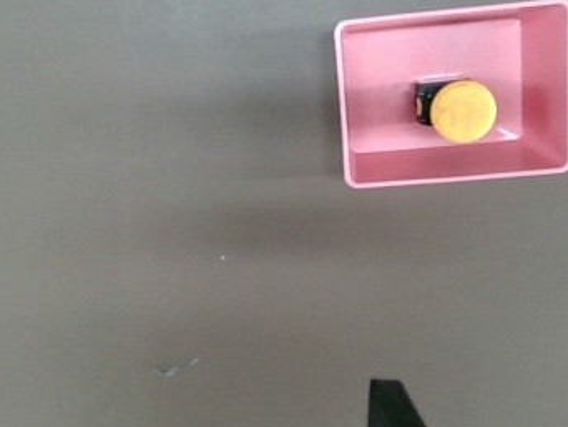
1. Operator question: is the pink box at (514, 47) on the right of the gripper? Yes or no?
yes
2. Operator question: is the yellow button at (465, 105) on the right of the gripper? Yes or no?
yes
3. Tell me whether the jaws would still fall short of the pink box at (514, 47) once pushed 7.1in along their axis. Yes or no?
yes
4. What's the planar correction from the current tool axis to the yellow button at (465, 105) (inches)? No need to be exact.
right: 6in, up: 3in
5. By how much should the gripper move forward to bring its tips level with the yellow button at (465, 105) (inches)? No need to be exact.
9in
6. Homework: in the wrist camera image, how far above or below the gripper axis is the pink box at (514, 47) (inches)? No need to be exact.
up: 4in
